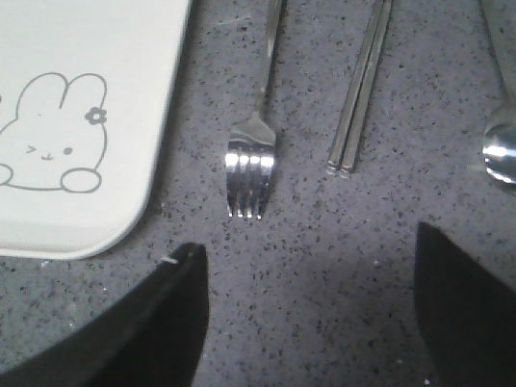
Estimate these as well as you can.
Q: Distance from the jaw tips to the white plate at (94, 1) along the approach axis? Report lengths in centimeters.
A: Estimated 20.8 cm.
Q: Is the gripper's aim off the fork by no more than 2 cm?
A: Nope
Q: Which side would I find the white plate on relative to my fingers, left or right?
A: Left, I think.
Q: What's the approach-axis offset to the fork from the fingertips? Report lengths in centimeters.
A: Around 13.2 cm forward.
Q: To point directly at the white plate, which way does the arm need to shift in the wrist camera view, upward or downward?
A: In the picture, up.
